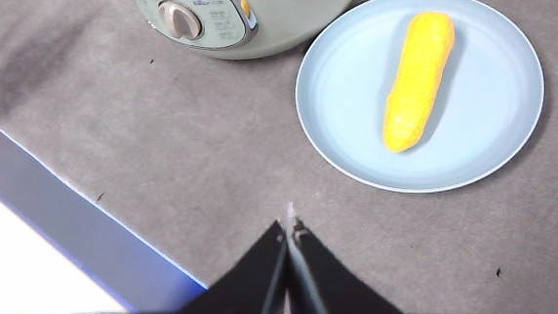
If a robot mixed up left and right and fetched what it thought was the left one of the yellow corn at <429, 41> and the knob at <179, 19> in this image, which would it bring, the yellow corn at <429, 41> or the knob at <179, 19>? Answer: the yellow corn
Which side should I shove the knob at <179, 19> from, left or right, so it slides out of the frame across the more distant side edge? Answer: left
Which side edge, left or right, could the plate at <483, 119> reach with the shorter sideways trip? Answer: right
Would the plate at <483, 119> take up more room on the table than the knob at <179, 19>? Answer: yes
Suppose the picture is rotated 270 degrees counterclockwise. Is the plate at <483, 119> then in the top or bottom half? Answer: bottom
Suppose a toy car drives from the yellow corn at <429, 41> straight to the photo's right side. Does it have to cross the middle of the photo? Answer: no
